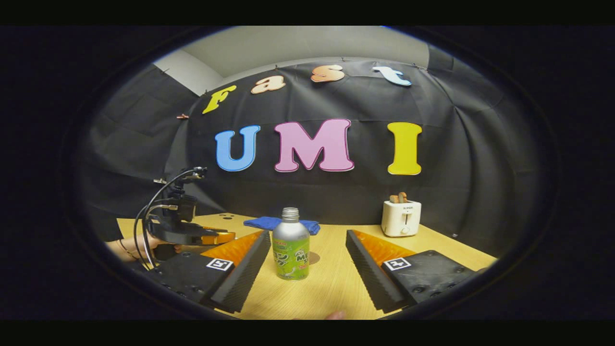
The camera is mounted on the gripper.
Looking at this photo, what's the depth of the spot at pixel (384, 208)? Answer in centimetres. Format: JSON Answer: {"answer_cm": 56.7}
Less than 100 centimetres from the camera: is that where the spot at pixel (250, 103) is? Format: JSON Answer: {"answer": true}
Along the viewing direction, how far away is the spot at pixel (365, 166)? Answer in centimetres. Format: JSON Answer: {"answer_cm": 59.5}
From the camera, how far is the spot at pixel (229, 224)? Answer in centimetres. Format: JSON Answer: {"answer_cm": 63.4}
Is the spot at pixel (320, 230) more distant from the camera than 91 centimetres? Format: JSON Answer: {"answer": false}
